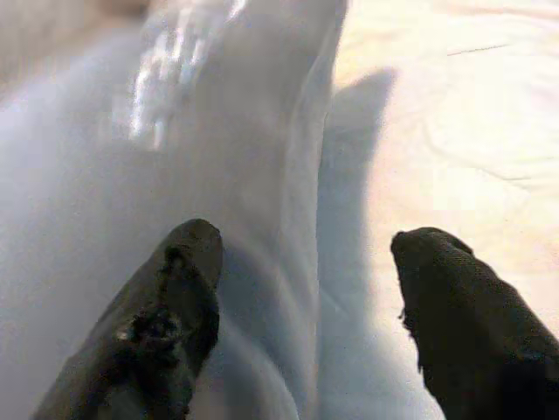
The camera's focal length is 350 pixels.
Looking through the camera, the point at (457, 277) is about 7.4 centimeters away.
From the viewpoint of this photo, the point at (544, 155) is 19.5 centimeters away.
The actual distance between the point at (247, 333) and the point at (185, 228) is close to 3.5 centimeters.
